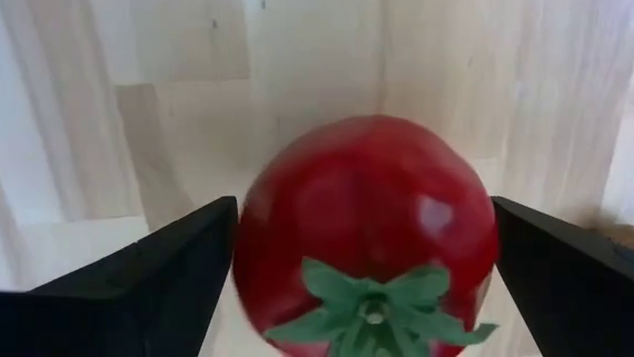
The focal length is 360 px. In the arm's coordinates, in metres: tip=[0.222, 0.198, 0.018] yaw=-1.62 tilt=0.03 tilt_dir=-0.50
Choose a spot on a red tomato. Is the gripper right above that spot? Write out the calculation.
Red tomato: pixel (367, 201)
Where the gripper would land: (369, 215)
Error right in the picture ≈ -0.004 m
Error up in the picture ≈ 0.018 m
Picture right, in the arm's axes = (cos(yaw), sin(yaw)) = (cos(-1.62), sin(-1.62)) = (-0.049, -0.999)
Picture up, in the arm's axes = (-sin(yaw), cos(yaw)) = (0.999, -0.049)
Move = error right × picture right + error up × picture up = -0.004 × (-0.049, -0.999) + 0.018 × (0.999, -0.049) = (0.018, 0.003) m
New position = tip + move = (0.222, 0.198) + (0.018, 0.003) = (0.240, 0.201) m
Distance to move = √(0.018² + 0.003²) = 0.018 m
Lined up (within 0.02 m)? 0.018 < 0.02, so yes
